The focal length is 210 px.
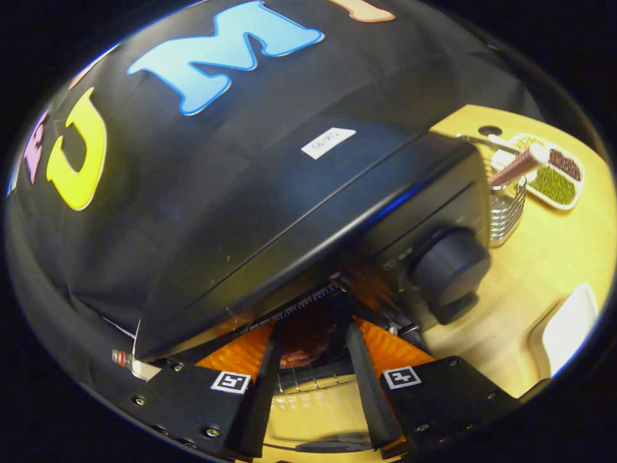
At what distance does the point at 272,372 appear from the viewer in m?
0.084

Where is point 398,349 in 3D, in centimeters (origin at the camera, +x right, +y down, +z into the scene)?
(4.9, 7.2, 8.6)

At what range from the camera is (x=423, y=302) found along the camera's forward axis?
0.107 metres

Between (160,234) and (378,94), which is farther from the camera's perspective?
(160,234)

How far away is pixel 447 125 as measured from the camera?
321 mm

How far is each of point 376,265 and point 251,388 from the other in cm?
8.1

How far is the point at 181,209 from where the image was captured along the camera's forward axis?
37.6cm

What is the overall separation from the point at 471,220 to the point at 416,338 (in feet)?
0.443

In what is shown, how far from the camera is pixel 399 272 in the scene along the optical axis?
8.1 cm

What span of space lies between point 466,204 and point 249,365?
0.429 feet

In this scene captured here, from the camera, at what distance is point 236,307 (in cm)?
7.6

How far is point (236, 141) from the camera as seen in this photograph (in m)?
0.327

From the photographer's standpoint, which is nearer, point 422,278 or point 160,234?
point 422,278

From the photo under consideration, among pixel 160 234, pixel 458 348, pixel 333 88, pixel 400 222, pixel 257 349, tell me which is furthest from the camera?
pixel 160 234

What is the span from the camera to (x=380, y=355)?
8.4 cm

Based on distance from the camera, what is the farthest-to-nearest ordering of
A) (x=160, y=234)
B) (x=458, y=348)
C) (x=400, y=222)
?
(x=160, y=234) > (x=458, y=348) > (x=400, y=222)

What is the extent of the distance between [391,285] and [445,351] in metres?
0.158

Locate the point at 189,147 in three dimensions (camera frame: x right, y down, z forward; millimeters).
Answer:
(-223, -181, 312)

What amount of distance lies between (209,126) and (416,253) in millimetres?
391

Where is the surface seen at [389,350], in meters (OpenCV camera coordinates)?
(0.044, 0.072, 0.087)

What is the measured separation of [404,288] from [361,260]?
0.040m

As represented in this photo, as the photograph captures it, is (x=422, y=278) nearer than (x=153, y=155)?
Yes

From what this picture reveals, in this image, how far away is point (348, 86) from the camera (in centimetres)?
28.9
